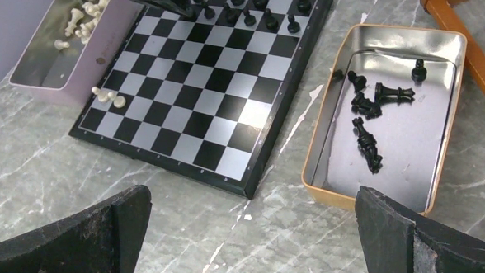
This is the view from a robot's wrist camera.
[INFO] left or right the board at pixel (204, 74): left
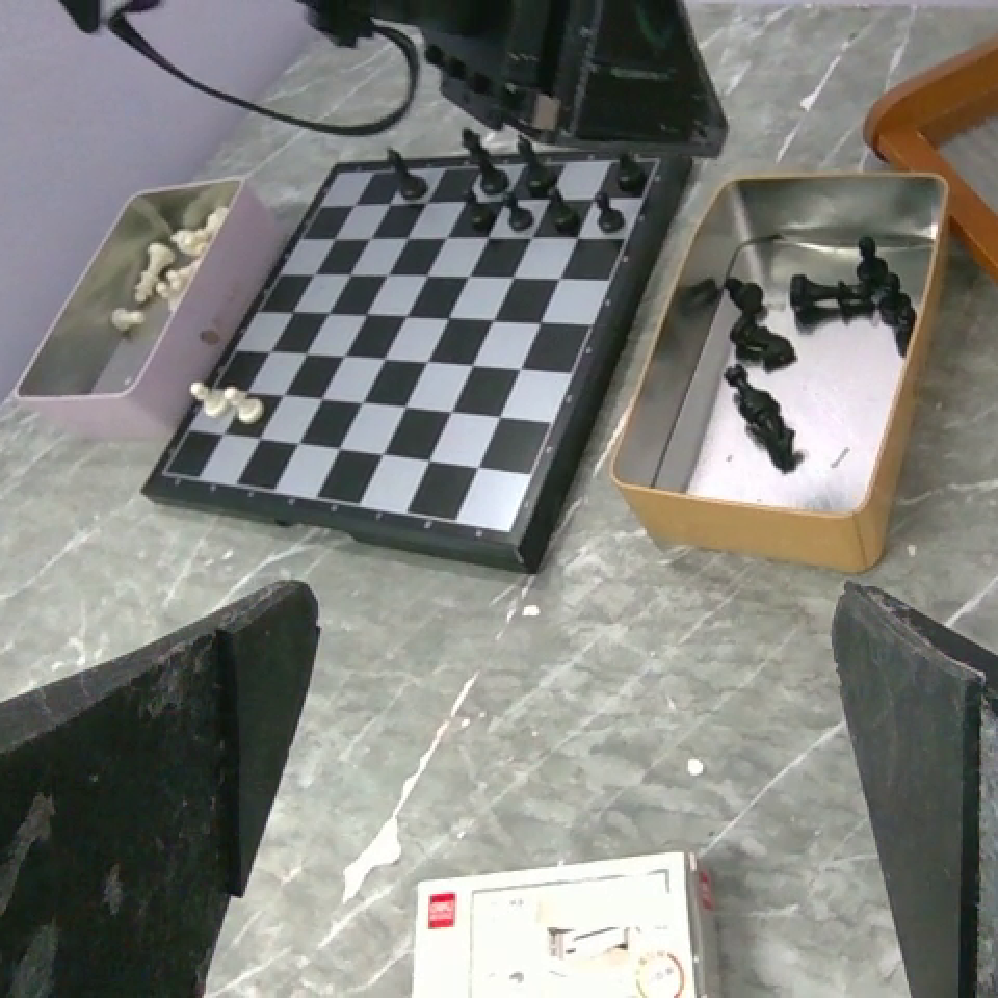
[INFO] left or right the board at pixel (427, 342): left
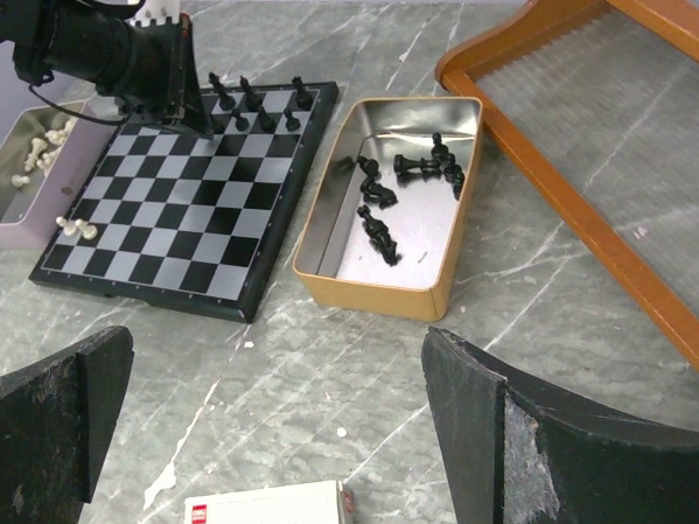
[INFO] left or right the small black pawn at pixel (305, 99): right
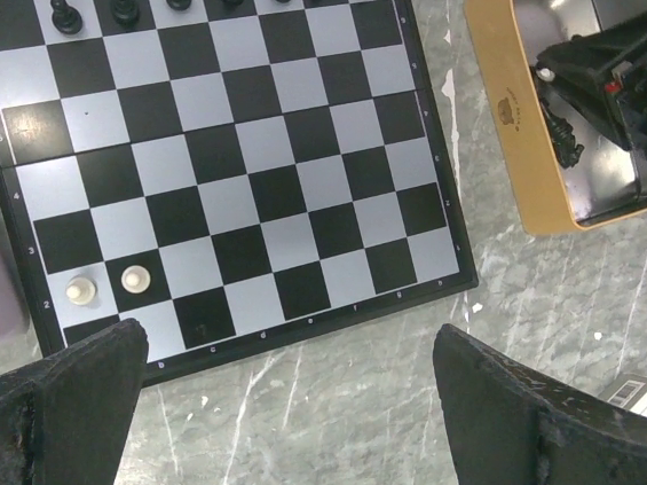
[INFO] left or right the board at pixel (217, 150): left
